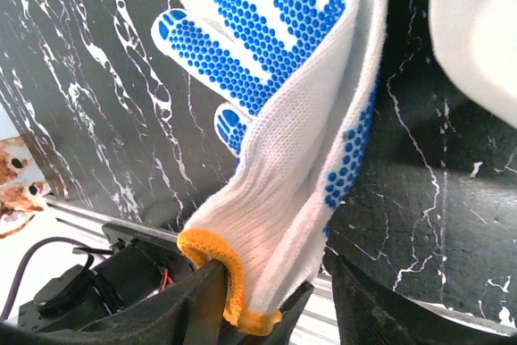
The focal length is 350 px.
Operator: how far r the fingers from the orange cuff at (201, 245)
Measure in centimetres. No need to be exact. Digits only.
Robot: 4
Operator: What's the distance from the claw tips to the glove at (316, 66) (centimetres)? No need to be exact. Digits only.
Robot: 8
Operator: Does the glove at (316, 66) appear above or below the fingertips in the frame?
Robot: above
